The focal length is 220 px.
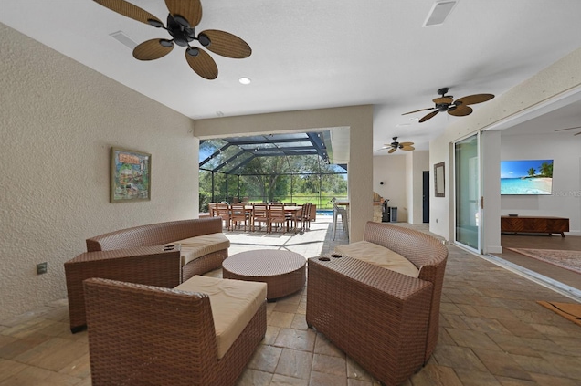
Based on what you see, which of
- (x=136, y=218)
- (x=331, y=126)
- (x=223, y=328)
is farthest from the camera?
(x=331, y=126)

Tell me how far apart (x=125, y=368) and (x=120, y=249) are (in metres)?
1.53

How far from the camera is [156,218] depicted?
3.79 metres

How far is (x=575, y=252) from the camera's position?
13.5 feet

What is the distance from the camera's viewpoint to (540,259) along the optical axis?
3708 millimetres

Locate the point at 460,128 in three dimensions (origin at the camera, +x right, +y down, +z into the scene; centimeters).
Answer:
(371, -141, 474)

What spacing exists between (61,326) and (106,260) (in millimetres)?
742

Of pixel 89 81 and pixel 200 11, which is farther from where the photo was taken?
pixel 89 81

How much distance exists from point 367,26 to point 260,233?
5373mm

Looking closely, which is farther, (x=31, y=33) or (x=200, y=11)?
(x=31, y=33)

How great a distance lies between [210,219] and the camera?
400cm

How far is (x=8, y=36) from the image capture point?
2081 millimetres

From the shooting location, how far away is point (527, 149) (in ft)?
18.9

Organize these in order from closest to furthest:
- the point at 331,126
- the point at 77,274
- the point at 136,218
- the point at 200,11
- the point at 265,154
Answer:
the point at 200,11 → the point at 77,274 → the point at 136,218 → the point at 331,126 → the point at 265,154

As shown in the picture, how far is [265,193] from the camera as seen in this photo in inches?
432

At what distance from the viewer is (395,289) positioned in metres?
1.32

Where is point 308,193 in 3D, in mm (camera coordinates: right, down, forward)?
(902, 1, 11047)

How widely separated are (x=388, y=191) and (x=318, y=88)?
718 cm

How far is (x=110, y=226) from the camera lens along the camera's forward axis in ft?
9.96

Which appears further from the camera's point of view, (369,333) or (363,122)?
(363,122)

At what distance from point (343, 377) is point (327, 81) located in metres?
3.26

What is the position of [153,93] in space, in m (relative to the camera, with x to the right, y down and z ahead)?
(-2.19, -1.58, 3.47)

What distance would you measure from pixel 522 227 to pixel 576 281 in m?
3.47
